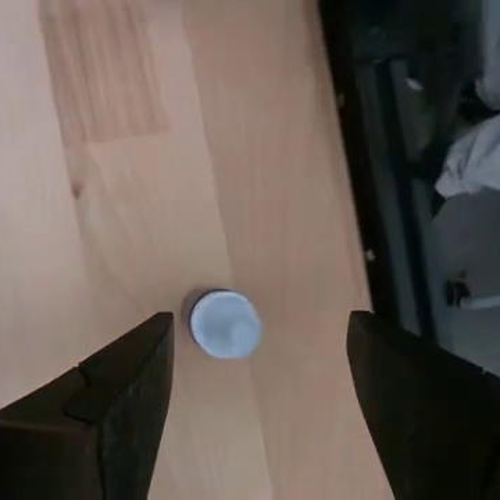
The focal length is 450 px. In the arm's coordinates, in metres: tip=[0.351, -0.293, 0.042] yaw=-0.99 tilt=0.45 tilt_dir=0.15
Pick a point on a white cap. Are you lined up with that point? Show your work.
White cap: at (225, 324)
Spot straight below the gripper: (222, 322)
Gap right in the image ≈ 0.001 m
Gap up in the image ≈ -0.001 m
Image right, in the arm's axes = (cos(yaw), sin(yaw)) = (cos(-0.99), sin(-0.99)) = (0.549, -0.836)
Image up, in the arm's axes = (-sin(yaw), cos(yaw)) = (0.836, 0.549)
Move = gap right * image right + gap up * image up = 0.001 * (0.549, -0.836) + (-0.001) * (0.836, 0.549) = (0.000, -0.001) m
Target = tip + move = (0.351, -0.293) + (0.000, -0.001) = (0.351, -0.294) m
Length of the move = sqrt(0.000^2 + (-0.001)^2) = 0.001 m
Lined up (within 0.02 m)? 0.001 < 0.02, so yes
